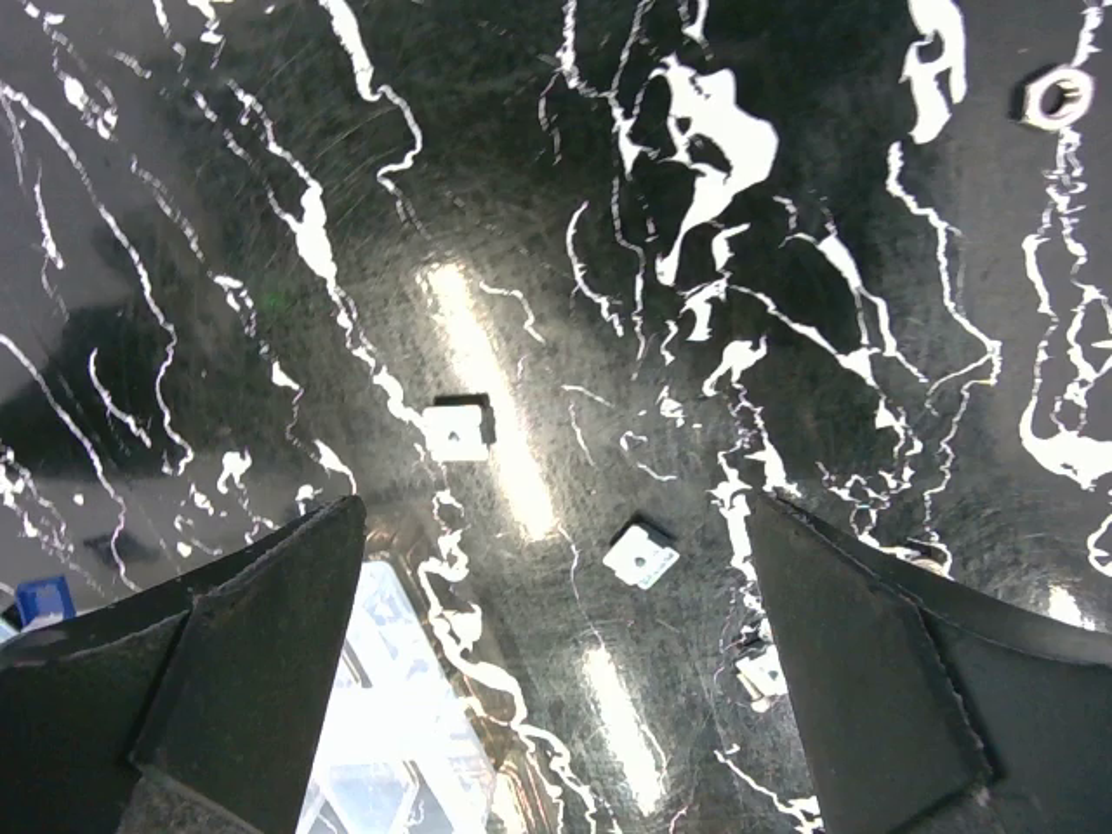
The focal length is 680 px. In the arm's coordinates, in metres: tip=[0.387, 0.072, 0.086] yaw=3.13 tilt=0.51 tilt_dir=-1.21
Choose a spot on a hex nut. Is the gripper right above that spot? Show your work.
Hex nut: pixel (1074, 86)
Where the gripper would land: (604, 394)
Gap right in the picture ≈ 0.112 m
Gap up in the picture ≈ 0.086 m
Picture right, in the arm's axes = (cos(yaw), sin(yaw)) = (cos(3.13), sin(3.13)) = (-1.000, 0.012)
Picture up, in the arm's axes = (-sin(yaw), cos(yaw)) = (-0.012, -1.000)
Move = gap right * picture right + gap up * picture up = 0.112 * (-1.000, 0.012) + 0.086 * (-0.012, -1.000) = (-0.113, -0.085) m
Target = tip + move = (0.387, 0.072) + (-0.113, -0.085) = (0.274, -0.013) m
Distance to move = sqrt((-0.113)^2 + (-0.085)^2) = 0.141 m
Lined up (within 0.02 m)? 0.141 >= 0.02, so no
